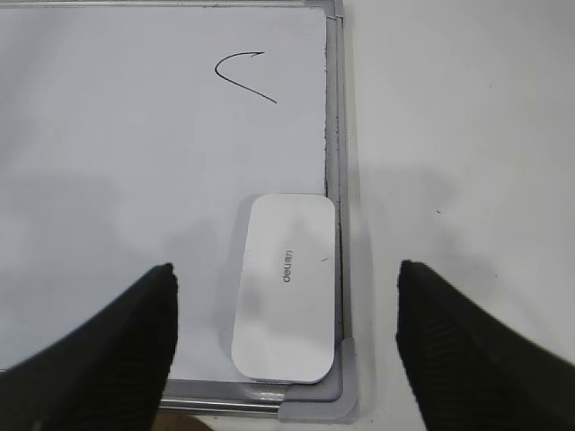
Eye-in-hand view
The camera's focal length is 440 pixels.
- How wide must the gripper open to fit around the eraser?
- Around 2.4 in.
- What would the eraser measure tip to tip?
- Around 5.1 in.
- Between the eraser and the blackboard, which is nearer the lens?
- The eraser.
